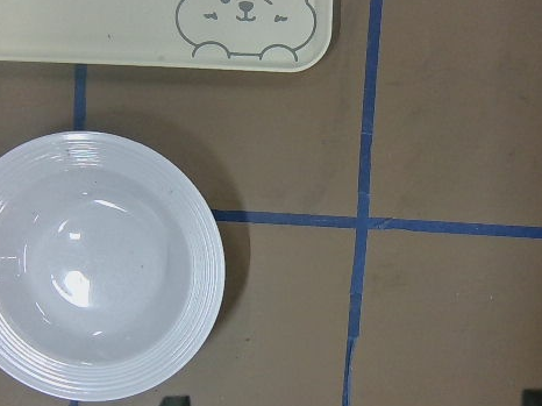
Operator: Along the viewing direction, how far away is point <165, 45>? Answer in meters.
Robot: 0.458 m
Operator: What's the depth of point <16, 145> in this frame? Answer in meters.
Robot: 0.478 m
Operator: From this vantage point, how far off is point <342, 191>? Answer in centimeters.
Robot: 46.1 cm
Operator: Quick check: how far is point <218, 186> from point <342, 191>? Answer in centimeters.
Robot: 10.7 cm
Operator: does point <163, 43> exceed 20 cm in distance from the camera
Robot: Yes
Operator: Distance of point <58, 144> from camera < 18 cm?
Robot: No
